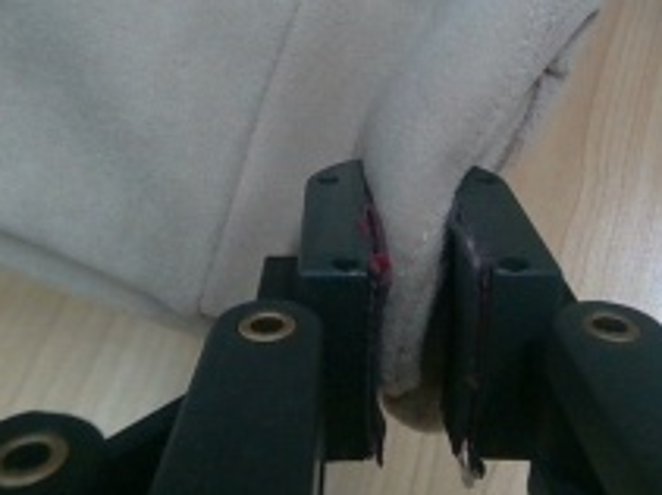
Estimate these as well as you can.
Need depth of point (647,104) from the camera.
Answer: 19.8 cm.
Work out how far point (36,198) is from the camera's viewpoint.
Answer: 11.3 cm.
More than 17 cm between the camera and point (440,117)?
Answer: No.
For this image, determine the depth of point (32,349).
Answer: 21.0 cm.
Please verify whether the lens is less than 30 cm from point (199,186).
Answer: Yes.
